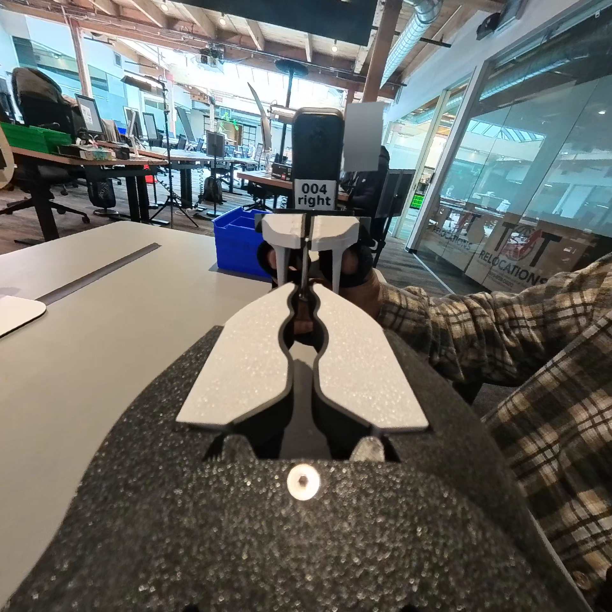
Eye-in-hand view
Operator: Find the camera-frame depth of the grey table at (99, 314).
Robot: About 360 millimeters.
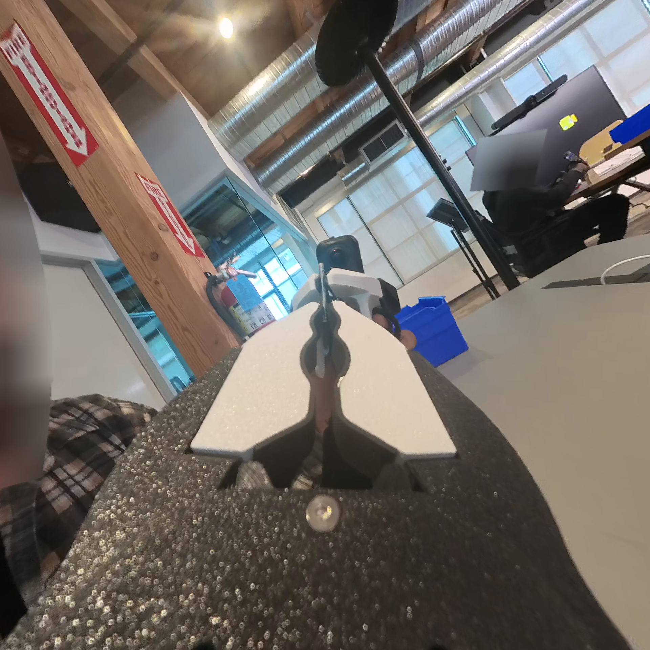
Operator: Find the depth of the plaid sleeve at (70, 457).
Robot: About 313 millimeters.
